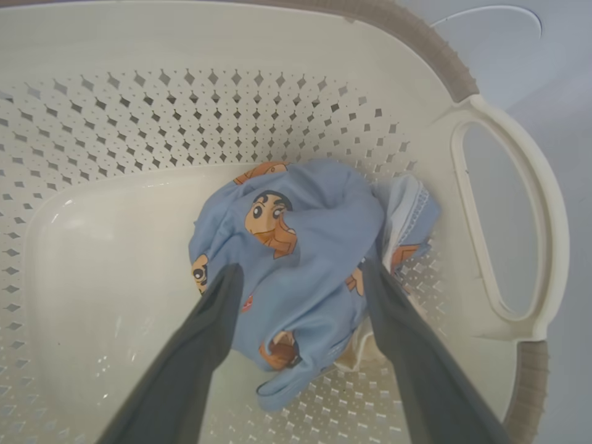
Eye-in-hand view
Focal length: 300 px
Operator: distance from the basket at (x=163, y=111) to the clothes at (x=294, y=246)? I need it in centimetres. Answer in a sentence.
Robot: The Euclidean distance from the basket at (x=163, y=111) to the clothes at (x=294, y=246) measures 10.4 centimeters.
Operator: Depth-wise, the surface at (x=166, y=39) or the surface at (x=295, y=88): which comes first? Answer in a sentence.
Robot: Of the surface at (x=166, y=39) and the surface at (x=295, y=88), the one in front from the camera's view is the surface at (x=166, y=39).
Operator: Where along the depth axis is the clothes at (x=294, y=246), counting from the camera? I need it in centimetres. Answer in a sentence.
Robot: The picture puts the clothes at (x=294, y=246) at a depth of 15.5 centimeters.
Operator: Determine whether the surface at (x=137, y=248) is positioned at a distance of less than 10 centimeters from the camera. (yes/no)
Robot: No
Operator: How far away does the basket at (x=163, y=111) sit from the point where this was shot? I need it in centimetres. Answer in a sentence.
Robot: The picture puts the basket at (x=163, y=111) at a depth of 17.0 centimeters.
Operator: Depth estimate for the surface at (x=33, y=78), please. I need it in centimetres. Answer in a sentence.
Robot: The range from the camera to the surface at (x=33, y=78) is 13.4 centimeters.
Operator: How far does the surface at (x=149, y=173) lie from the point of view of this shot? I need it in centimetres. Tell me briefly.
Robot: The depth of the surface at (x=149, y=173) is 22.1 centimeters.
